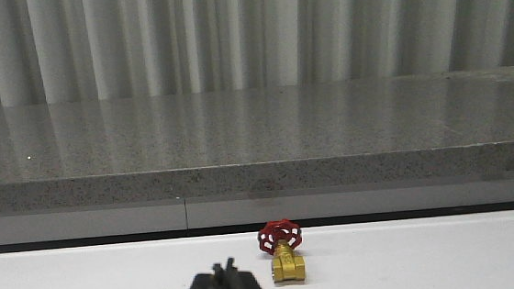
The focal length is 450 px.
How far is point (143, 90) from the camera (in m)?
1.144
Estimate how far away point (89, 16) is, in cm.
106.1
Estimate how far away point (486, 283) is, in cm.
45.2
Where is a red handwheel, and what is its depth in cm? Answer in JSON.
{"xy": [286, 230], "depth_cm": 51.9}
